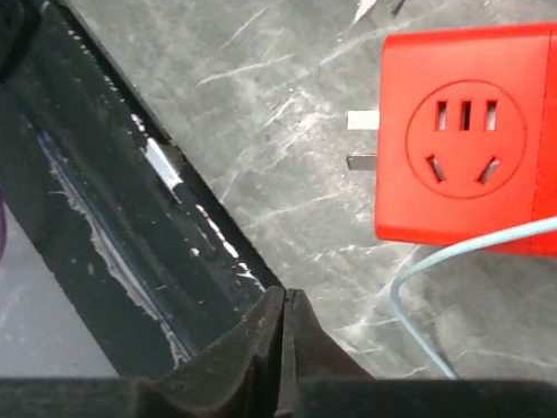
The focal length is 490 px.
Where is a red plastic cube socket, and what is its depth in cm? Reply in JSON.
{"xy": [499, 102], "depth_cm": 12.4}
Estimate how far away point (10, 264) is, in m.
0.320
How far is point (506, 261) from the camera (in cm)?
18.6
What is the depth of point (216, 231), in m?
0.245
